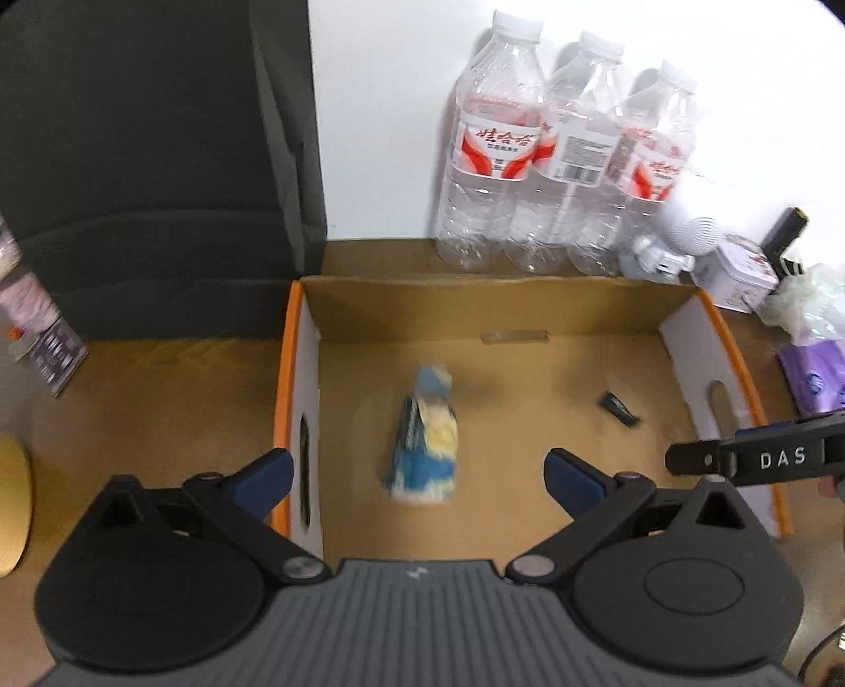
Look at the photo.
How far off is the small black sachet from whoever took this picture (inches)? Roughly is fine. 11 in or so.
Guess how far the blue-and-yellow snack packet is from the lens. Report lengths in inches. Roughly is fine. Close to 10 in.
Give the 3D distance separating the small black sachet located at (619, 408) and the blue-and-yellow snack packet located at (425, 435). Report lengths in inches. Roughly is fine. It's about 6 in.
